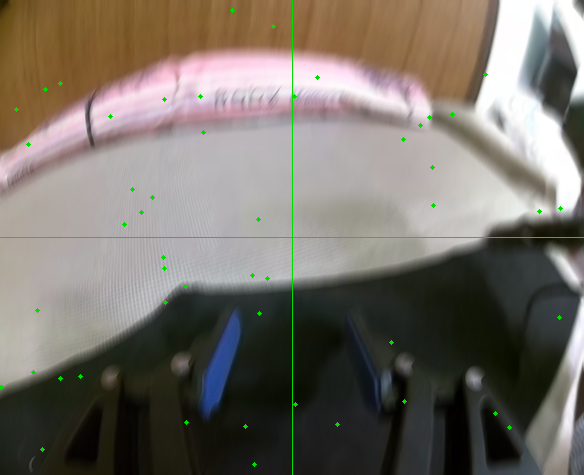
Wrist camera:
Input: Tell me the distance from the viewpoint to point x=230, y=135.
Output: 31.6cm
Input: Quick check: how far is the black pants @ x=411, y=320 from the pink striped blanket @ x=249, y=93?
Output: 33.9cm
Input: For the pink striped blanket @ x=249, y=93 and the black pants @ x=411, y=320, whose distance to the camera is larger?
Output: The pink striped blanket
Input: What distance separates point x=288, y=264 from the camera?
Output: 19.3cm
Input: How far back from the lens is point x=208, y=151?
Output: 28.5cm
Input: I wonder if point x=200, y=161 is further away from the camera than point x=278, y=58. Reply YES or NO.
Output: NO
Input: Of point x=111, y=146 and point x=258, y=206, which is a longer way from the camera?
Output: Point x=111, y=146
